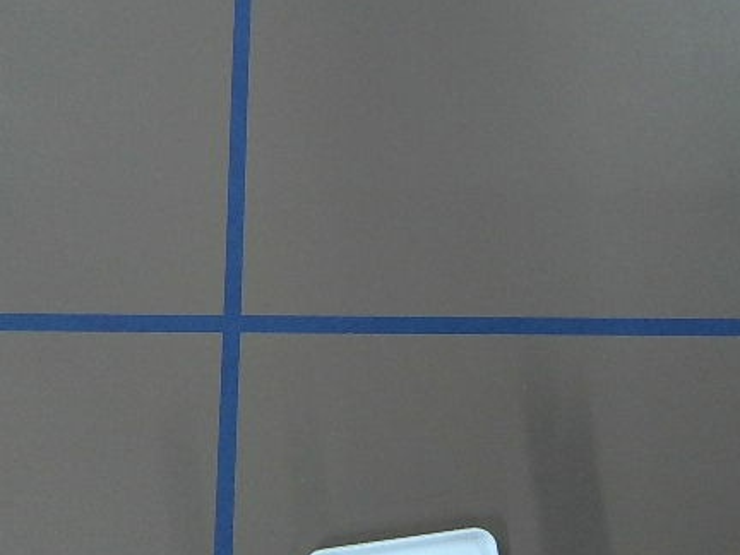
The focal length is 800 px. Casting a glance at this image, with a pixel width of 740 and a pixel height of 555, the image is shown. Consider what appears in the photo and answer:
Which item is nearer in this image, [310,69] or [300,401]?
[300,401]

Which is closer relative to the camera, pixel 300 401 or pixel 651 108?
pixel 300 401

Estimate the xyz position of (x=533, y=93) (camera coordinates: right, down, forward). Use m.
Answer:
(0.097, -0.109, 0.471)

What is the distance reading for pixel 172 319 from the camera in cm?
44.8

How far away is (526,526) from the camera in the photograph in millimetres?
432

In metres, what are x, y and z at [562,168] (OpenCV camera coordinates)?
(0.113, -0.064, 0.464)

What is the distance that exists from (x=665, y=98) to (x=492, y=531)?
0.270 meters

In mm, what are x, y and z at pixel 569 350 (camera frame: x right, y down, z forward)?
(112, 41, 448)

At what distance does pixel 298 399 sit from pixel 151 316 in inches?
3.76

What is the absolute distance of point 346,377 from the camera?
0.444 m

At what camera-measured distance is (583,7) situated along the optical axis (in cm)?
48.1

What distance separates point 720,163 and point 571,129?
0.089 metres

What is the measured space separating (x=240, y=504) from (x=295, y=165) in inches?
7.56

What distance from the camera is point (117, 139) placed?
0.464m

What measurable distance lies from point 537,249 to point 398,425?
12.7 centimetres

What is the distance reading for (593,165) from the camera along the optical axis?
1.525ft

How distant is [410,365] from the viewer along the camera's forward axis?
44.5 centimetres

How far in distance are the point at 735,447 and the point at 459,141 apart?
230mm

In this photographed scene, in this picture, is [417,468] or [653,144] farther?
[653,144]

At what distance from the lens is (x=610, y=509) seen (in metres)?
0.434

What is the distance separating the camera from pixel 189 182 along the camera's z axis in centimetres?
46.1
